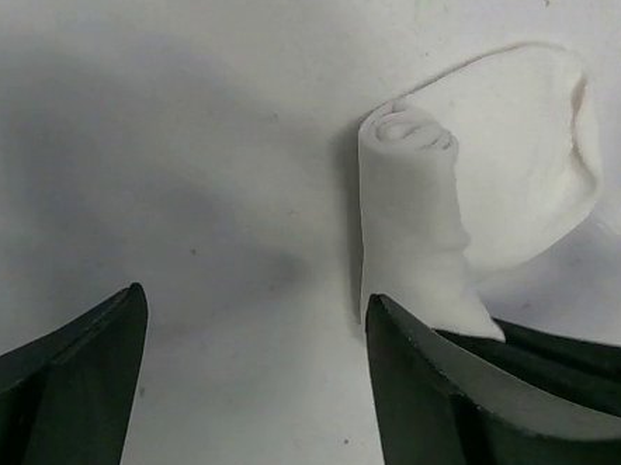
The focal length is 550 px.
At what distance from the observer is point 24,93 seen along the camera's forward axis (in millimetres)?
130

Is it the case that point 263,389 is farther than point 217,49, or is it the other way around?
point 263,389

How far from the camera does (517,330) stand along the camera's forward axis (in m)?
0.202

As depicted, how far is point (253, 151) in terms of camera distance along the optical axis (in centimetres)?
17.0

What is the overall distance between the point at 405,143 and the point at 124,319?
100 millimetres

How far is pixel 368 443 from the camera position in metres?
0.260

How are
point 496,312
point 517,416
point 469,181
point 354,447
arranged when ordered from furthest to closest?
point 496,312 > point 354,447 > point 469,181 > point 517,416

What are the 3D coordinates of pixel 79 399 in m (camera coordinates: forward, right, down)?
(0.098, -0.042, 0.031)

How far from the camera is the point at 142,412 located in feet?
0.600

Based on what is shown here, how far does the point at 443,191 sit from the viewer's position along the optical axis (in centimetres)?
17.3

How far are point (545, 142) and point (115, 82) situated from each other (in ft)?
0.617

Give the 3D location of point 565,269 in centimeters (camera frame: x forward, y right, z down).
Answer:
(29.7, 13.4, 1.9)

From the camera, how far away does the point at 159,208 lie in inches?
6.30

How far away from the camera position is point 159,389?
0.184 m

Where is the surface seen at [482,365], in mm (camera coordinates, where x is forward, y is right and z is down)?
(97, 30, 23)

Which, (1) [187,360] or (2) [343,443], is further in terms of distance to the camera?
(2) [343,443]

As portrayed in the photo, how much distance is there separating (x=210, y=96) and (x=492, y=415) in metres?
0.118

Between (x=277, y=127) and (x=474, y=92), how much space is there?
8.6cm

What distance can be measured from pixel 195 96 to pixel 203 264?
53 millimetres

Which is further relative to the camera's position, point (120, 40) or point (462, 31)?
point (462, 31)

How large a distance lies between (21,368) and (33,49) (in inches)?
3.16

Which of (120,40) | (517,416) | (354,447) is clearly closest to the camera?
(517,416)

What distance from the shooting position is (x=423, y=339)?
10.8 centimetres
